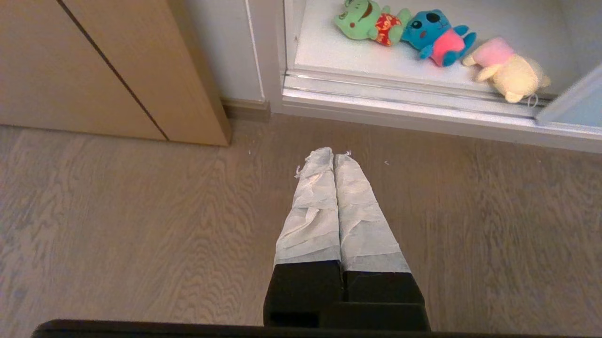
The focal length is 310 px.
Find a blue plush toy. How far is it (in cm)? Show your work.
Position in the image: (429, 33)
Endpoints: (409, 21), (464, 54)
Size in pixels = sqrt((464 - 409)^2 + (54 - 21)^2) = 64 px
Physical size: about 17.2 cm
Distance = focal length * physical size / size in pixels = 310 * 17.2 / 64 = 83.3 cm
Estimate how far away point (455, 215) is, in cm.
77.0
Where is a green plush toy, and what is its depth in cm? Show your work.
Position in the image: (364, 22)
Endpoints: (340, 14), (403, 29)
Size in pixels = sqrt((403 - 340)^2 + (29 - 14)^2) = 65 px
Physical size: about 17.7 cm
Distance = focal length * physical size / size in pixels = 310 * 17.7 / 65 = 84.4 cm
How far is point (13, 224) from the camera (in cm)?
74.4
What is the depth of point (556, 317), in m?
0.678
